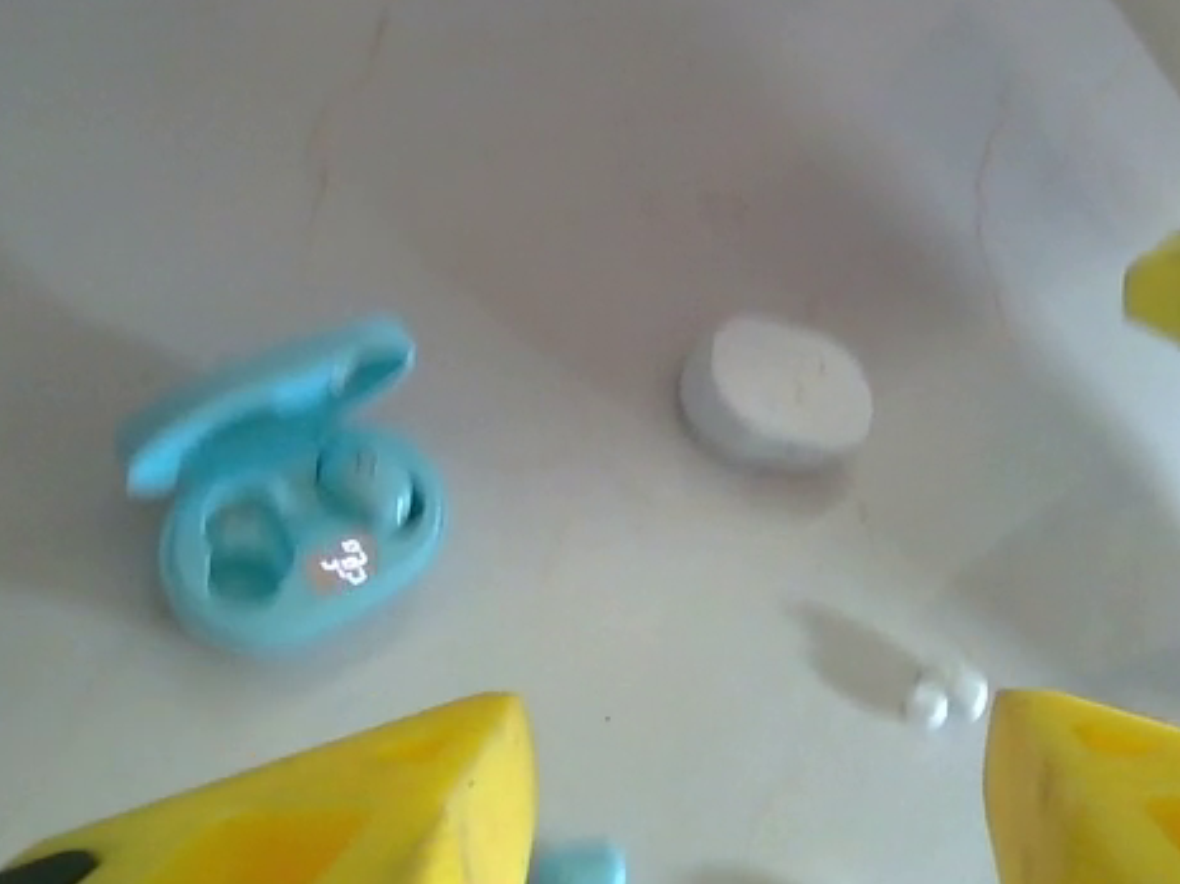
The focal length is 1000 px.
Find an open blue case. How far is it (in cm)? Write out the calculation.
Location: (287, 512)
Edges: (161, 543), (419, 453)
Size in pixels = √((419 - 161)² + (543 - 453)²) = 273 px
Real size ≈ 5.4 cm
Depth = focal length × real size / size in pixels = 1000 × 5.4 / 273 = 19.8 cm
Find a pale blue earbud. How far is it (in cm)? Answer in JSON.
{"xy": [581, 875], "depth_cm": 21.2}
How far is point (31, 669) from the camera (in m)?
0.19
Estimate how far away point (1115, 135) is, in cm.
55.7
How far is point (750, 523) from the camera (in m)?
0.30
